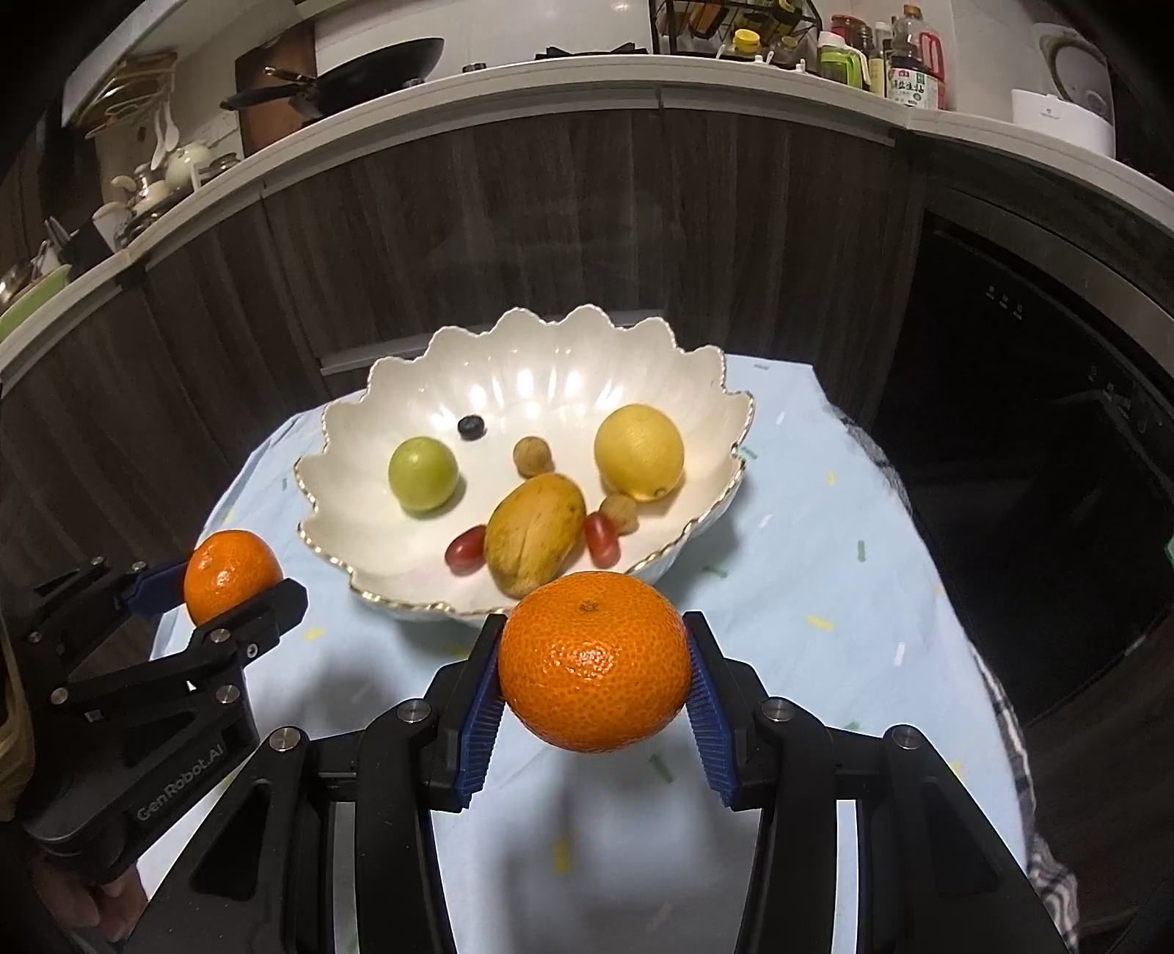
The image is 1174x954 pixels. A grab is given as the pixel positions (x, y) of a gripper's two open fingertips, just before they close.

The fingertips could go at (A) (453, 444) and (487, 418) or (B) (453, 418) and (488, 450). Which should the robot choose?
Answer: A

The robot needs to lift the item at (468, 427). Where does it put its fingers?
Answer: [[437, 445], [508, 418]]

